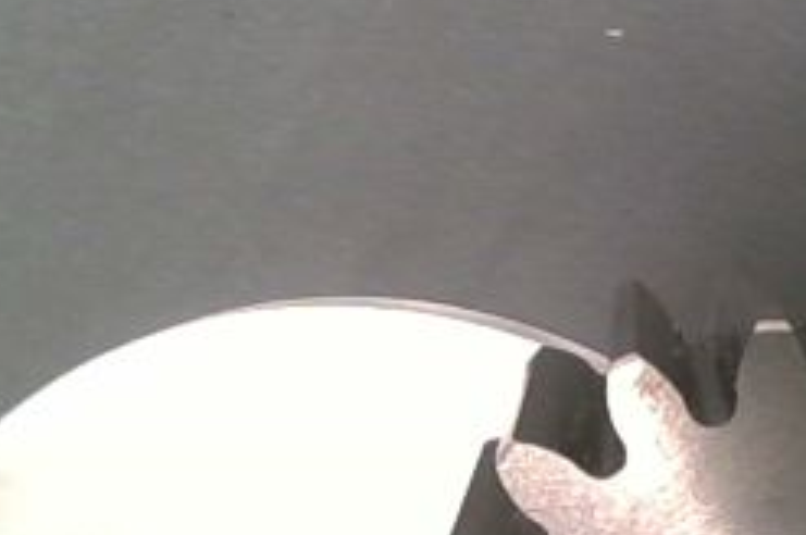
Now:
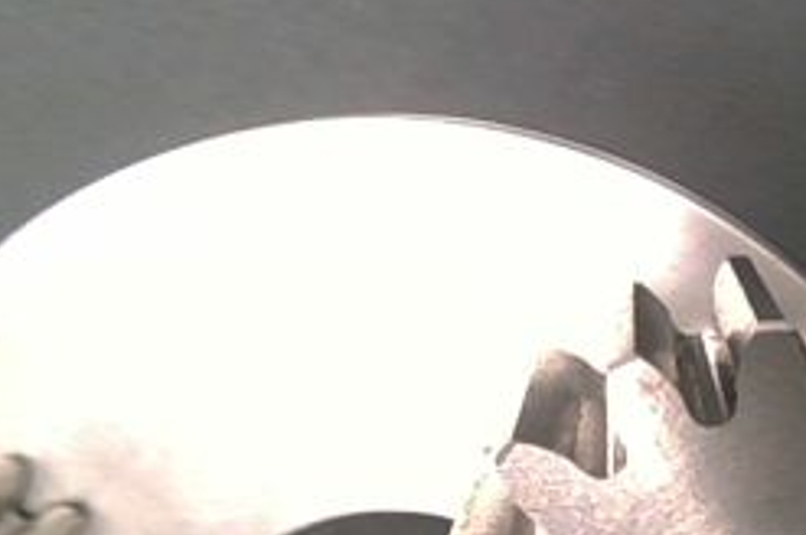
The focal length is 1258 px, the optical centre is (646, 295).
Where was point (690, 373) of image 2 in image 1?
on the gripper
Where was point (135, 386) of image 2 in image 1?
out of view
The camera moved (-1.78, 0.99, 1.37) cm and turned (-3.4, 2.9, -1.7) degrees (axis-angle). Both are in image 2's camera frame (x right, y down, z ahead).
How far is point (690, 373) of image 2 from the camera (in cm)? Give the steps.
Same point in image 1: it moves with the camera, so can't triangulate
Depth ≈ 7.9 cm
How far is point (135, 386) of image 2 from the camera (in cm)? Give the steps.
Same point in image 1: out of view, so can't triangulate
Depth ≈ 13.9 cm
